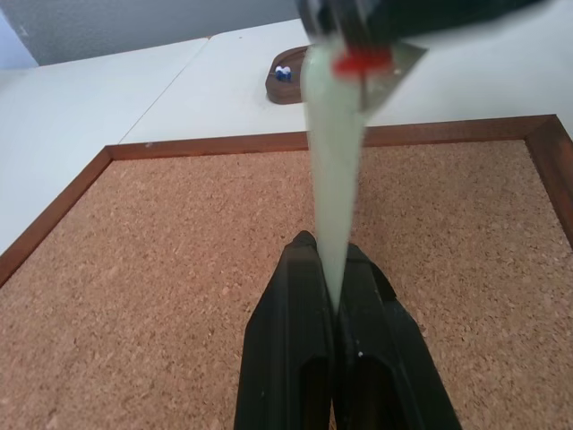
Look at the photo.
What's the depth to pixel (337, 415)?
0.062 m
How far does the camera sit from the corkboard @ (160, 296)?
0.156 m
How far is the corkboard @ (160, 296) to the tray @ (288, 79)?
0.210 m
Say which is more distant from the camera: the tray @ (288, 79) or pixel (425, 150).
the tray @ (288, 79)
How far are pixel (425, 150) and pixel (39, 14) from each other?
0.789 m
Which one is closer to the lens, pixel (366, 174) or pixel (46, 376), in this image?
pixel (46, 376)
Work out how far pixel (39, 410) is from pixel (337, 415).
0.125 m
